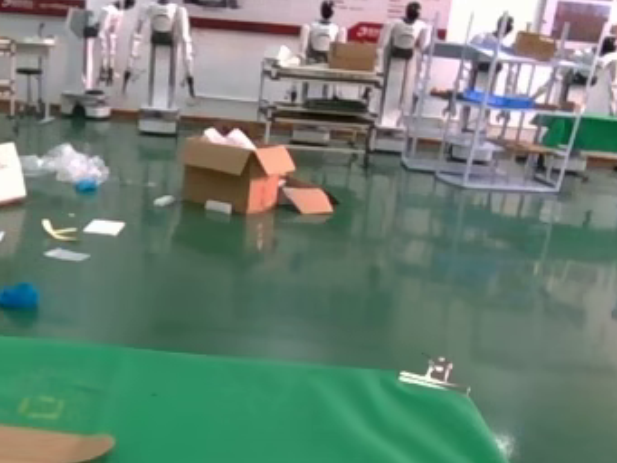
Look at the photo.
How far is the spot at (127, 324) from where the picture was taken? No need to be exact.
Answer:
About 2.68 meters.
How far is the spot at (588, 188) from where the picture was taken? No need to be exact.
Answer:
About 6.11 meters.
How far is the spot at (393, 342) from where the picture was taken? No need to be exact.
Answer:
About 2.98 meters.
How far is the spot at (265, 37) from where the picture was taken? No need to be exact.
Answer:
About 6.57 meters.
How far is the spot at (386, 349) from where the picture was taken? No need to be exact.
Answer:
About 2.89 meters.
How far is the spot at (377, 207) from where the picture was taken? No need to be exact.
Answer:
About 4.97 meters.
